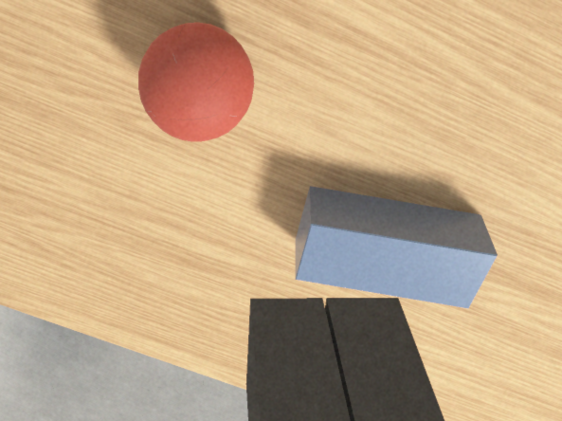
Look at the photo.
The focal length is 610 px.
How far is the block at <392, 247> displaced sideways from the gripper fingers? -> right: 2.2 in
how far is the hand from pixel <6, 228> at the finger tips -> approx. 9.2 in
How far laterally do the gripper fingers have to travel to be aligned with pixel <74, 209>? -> left: 3.4 in
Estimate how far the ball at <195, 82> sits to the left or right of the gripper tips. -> left: 1.0 in
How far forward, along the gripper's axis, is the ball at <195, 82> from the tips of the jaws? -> approx. 4.6 in
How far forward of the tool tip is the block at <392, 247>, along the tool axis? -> approx. 4.8 in
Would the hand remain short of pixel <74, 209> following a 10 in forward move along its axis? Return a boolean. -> false
